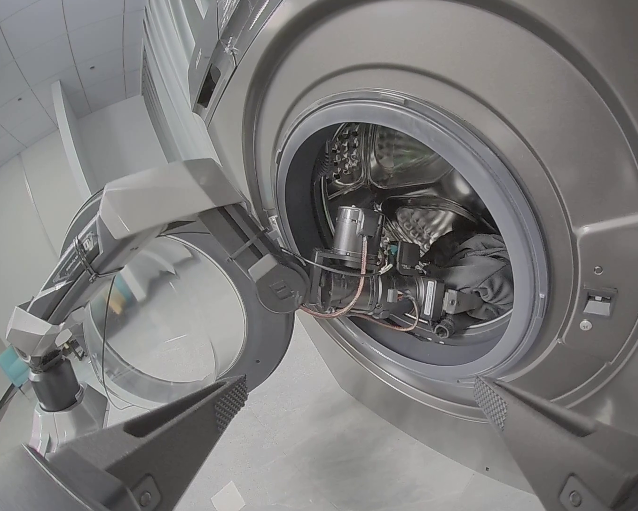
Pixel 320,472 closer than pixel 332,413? yep
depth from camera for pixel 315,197 about 0.343 m
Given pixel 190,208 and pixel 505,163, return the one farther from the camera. pixel 190,208
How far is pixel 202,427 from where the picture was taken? about 0.070 m
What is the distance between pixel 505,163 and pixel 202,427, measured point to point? about 0.188 m
